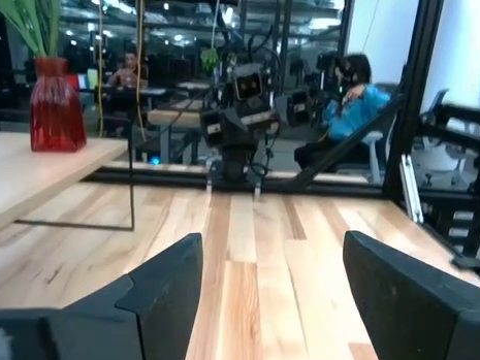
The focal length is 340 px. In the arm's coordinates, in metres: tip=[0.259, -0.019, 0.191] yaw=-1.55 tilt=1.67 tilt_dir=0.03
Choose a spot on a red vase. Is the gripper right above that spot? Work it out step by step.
Red vase: at (56, 111)
Going straight down, the gripper lands: below the image
Offset right in the image ≈ -0.243 m
Offset up in the image ≈ 0.309 m
Image right, in the arm's axes = (cos(yaw), sin(yaw)) = (cos(-1.55), sin(-1.55)) = (0.021, -1.000)
Image up, in the arm's axes = (-sin(yaw), cos(yaw)) = (1.000, 0.021)
Move = offset right · image right + offset up · image up = -0.243 · (0.021, -1.000) + 0.309 · (1.000, 0.021) = (0.304, 0.249) m
Target = tip + move = (0.259, -0.019) + (0.304, 0.249) = (0.563, 0.230) m
Length of the move = √(0.304² + 0.249²) = 0.393 m
Lined up (within 0.02 m)? 0.393 ≥ 0.02, so no
